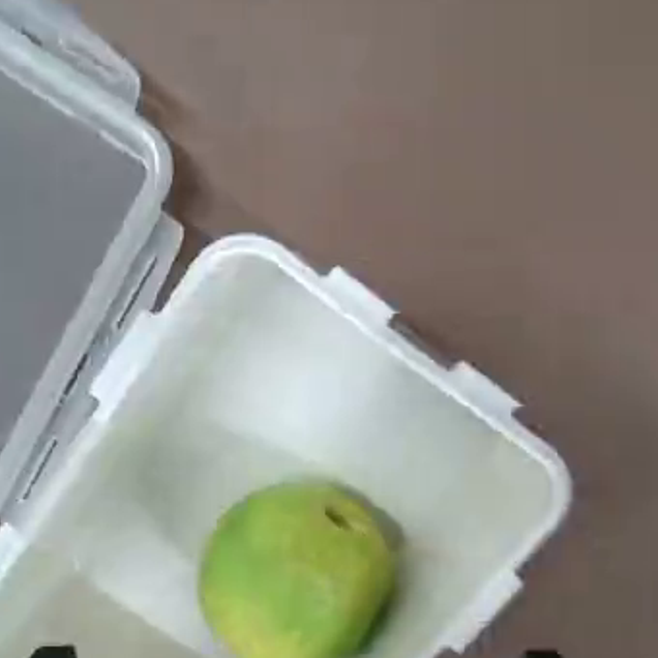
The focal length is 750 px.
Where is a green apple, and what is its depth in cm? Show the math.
Location: (299, 562)
Opposite edges: (213, 532), (374, 620)
Size in pixels = sqrt((374 - 213)^2 + (620 - 532)^2) = 183 px
Real size ≈ 7.5 cm
Depth = focal length * real size / size in pixels = 750 * 7.5 / 183 = 30.7 cm
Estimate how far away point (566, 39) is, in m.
0.308
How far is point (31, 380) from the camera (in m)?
0.362
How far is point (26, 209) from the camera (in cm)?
34.1
